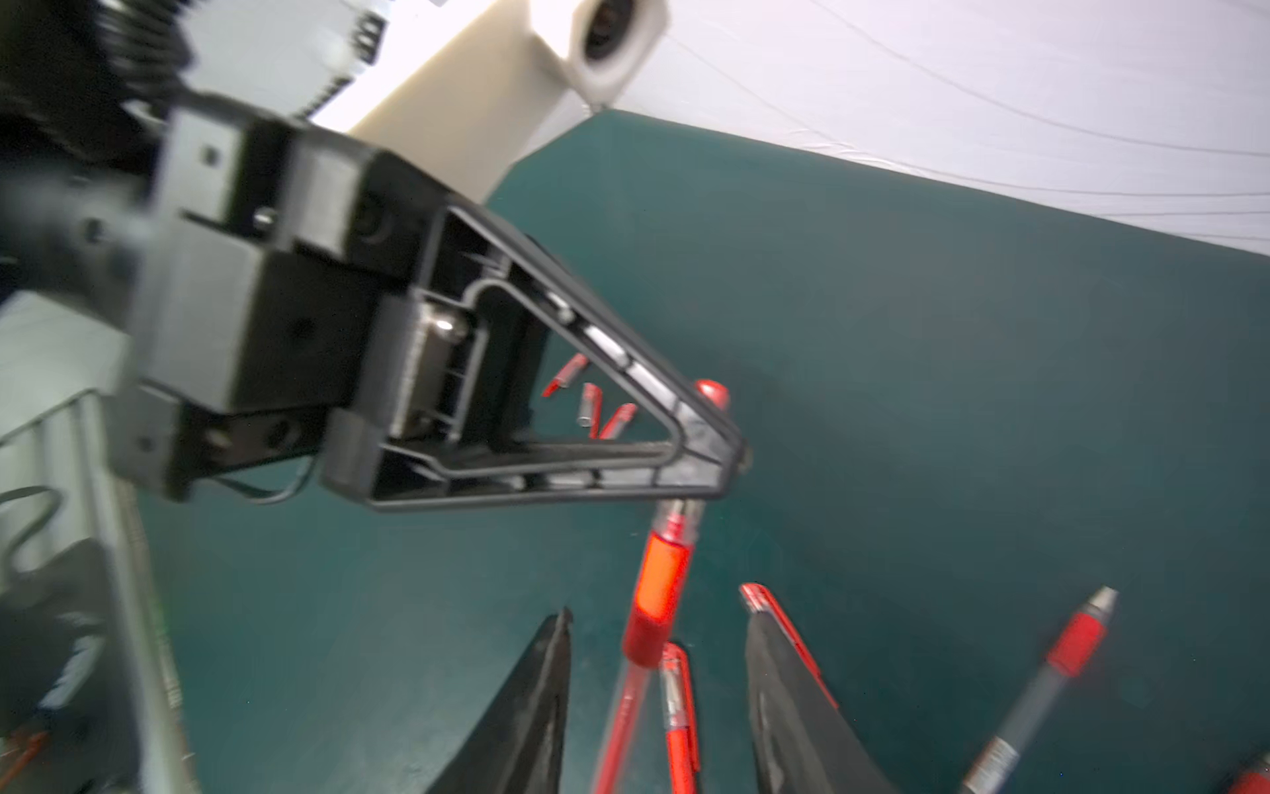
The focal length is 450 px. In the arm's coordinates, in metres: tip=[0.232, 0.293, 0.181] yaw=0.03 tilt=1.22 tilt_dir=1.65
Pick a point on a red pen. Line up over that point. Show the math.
Red pen: at (677, 682)
Where the gripper would land: (693, 750)
Error right in the picture ≈ -0.007 m
Error up in the picture ≈ 0.027 m
Picture right, in the arm's axes = (cos(yaw), sin(yaw)) = (cos(0.03), sin(0.03)) = (1.000, 0.030)
Picture up, in the arm's axes = (-sin(yaw), cos(yaw)) = (-0.030, 1.000)
Move = error right × picture right + error up × picture up = -0.007 × (1.000, 0.030) + 0.027 × (-0.030, 1.000) = (-0.008, 0.027) m
New position = tip + move = (0.232, 0.293) + (-0.008, 0.027) = (0.224, 0.320) m
Distance to move = √((-0.008)² + 0.027²) = 0.028 m
Lined up to begin with (within 0.02 m)? 0.028 ≥ 0.02, so no
